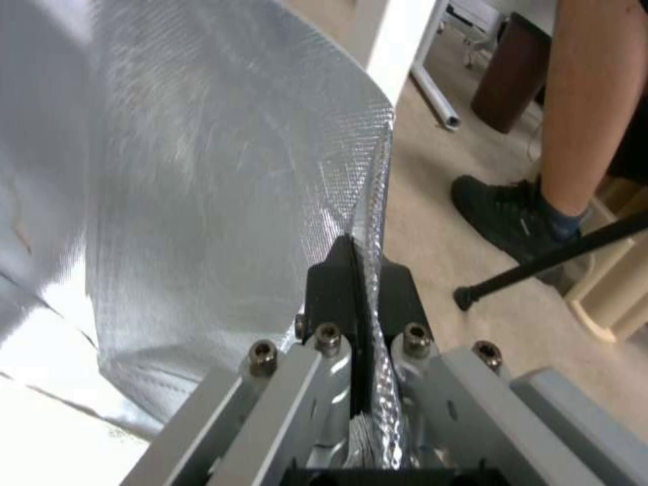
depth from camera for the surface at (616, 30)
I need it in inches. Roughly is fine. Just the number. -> 19
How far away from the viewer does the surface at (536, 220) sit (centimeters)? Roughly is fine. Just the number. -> 68
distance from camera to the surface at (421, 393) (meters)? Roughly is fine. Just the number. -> 0.09
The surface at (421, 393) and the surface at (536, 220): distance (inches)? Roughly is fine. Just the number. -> 29
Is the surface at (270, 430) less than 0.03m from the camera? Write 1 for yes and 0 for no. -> 0
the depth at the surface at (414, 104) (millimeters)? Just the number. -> 1032
